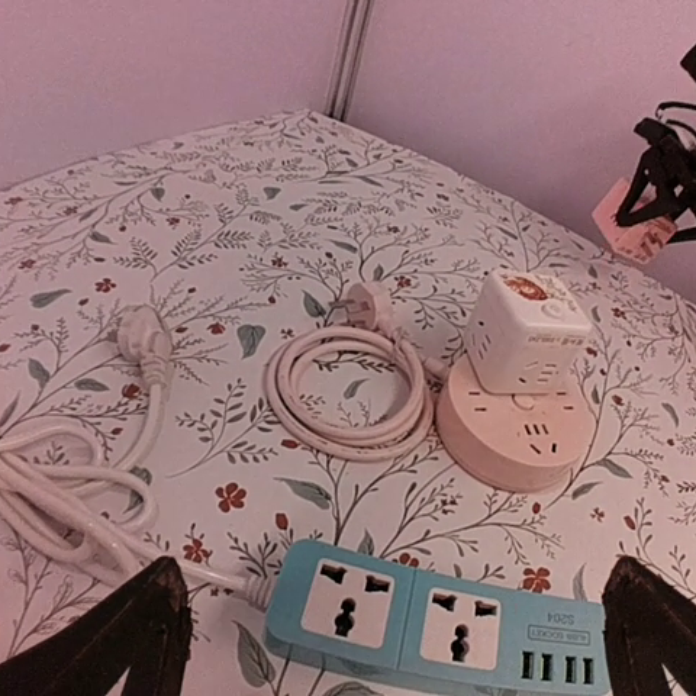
[request] Is it correct to say that the plug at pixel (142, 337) sits nearer to the camera than the teal power strip?
A) yes
B) no
[reply] B
[request] Is there more horizontal room between the plug and the left edge of the photo than between it and the right edge?
A) no
B) yes
[reply] A
[request] Which is horizontally closer to the left edge of the image, the white cube socket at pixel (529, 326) or the plug?
A) the plug
B) the white cube socket
[reply] A
[request] Would the camera flash's light be stronger by the time it reached the plug than at the teal power strip?
A) yes
B) no
[reply] B
[request] Which side of the white cube socket, right or left from the camera's view, is nearer to the teal power strip for a hand to reach in?
A) left
B) right
[reply] A
